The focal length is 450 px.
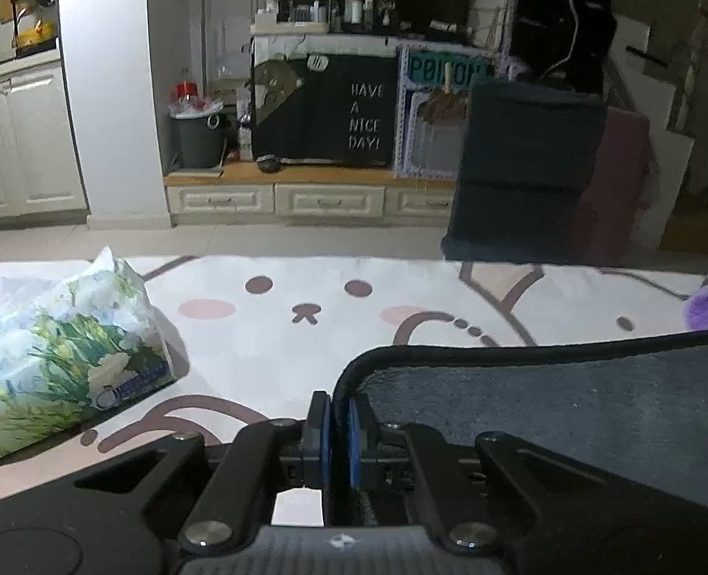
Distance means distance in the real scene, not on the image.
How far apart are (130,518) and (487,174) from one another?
3.457 ft

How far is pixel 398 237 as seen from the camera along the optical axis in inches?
78.12

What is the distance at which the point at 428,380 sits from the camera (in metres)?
0.17

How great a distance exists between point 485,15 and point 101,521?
2125 mm

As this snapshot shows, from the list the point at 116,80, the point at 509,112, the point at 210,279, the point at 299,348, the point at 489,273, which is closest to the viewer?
the point at 299,348

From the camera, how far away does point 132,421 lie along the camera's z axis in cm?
26.3

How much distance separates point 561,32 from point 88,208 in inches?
89.87

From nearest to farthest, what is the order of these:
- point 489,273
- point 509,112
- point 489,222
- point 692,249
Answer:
point 489,273, point 509,112, point 489,222, point 692,249

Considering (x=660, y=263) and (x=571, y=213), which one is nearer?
(x=571, y=213)

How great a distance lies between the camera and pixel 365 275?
413 mm

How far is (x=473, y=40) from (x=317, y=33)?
75.1 centimetres

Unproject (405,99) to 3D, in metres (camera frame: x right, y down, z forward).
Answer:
(0.212, -0.767, 1.713)

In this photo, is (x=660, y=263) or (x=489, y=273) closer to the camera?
(x=489, y=273)

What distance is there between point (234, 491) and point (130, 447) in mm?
223

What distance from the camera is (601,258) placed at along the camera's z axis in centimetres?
189.7

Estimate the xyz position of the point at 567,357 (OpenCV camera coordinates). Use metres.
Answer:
(0.097, 0.031, 0.186)

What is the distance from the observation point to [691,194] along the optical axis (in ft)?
7.50

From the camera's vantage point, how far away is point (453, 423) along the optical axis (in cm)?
16.6

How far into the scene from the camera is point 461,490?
7.2 centimetres

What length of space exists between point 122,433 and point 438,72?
1.76 meters

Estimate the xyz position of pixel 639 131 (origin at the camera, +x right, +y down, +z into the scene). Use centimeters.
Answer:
(121.1, -66.5, 154.3)

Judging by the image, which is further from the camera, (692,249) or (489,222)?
(692,249)

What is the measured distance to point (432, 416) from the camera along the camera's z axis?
0.17 m
